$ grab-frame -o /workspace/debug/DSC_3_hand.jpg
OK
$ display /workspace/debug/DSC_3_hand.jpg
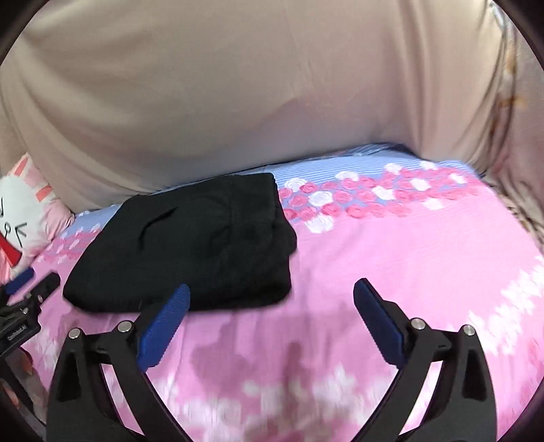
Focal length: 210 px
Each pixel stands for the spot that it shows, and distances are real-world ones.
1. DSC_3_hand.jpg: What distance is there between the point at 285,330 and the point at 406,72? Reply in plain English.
Estimated: 425 millimeters.
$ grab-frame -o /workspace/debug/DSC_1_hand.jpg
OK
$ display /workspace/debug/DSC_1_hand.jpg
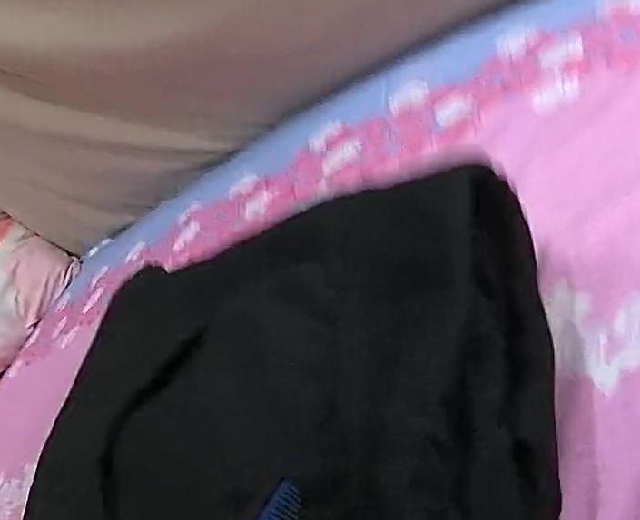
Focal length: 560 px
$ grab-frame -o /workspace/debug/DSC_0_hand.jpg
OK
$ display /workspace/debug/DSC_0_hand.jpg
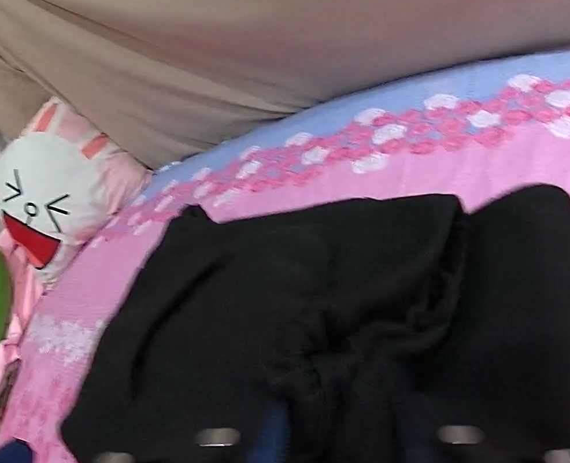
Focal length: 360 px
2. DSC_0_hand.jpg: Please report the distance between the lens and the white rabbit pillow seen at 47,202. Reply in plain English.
It's roughly 644 millimeters from the lens.
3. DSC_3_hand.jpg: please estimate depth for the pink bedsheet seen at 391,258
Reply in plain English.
210 millimeters from the camera.
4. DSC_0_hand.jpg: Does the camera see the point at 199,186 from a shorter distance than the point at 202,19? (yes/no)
No.
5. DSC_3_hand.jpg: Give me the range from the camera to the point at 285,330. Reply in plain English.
171 millimeters from the camera.
